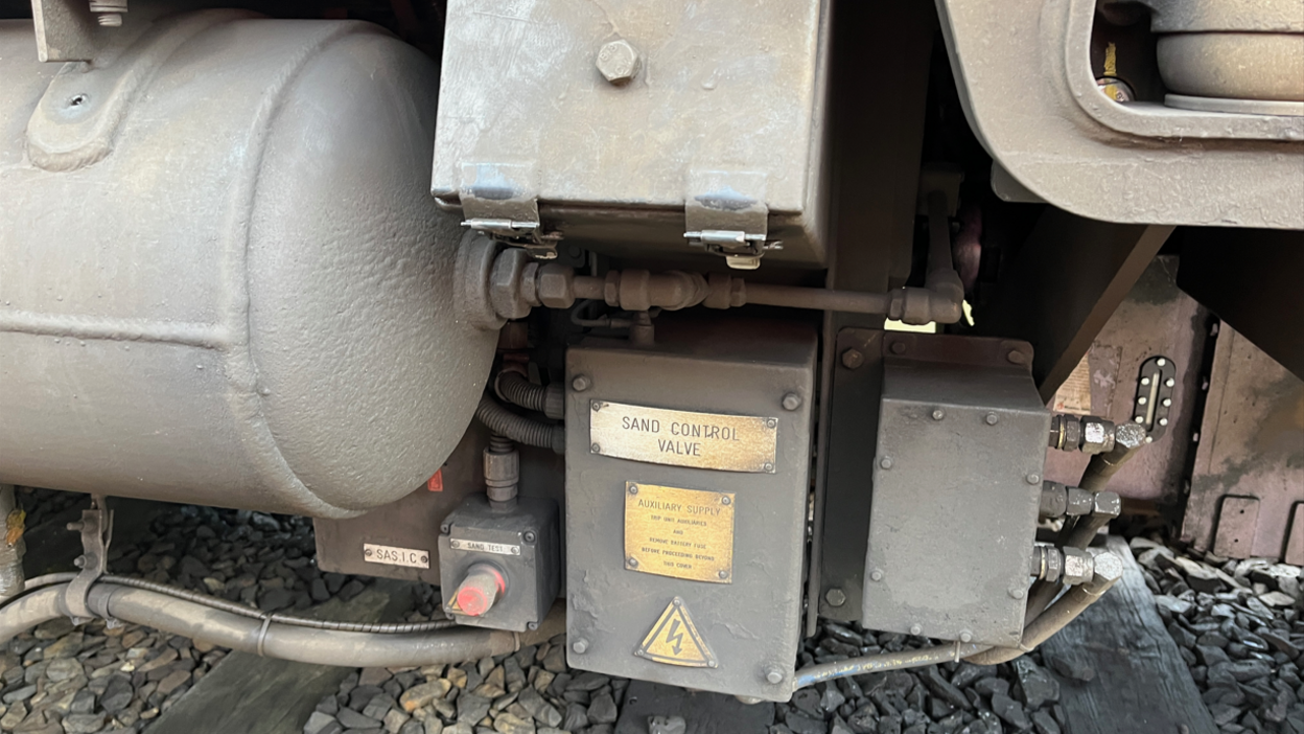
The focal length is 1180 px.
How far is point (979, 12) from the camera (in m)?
0.678
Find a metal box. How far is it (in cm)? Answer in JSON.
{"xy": [689, 503], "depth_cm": 94.4}
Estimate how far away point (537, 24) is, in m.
0.711
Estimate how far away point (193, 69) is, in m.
0.813
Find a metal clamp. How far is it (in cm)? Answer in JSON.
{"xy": [90, 556], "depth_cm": 113.0}
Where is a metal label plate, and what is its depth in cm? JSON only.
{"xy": [683, 438], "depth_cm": 92.6}
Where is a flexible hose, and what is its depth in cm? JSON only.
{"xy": [520, 426], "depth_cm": 105.8}
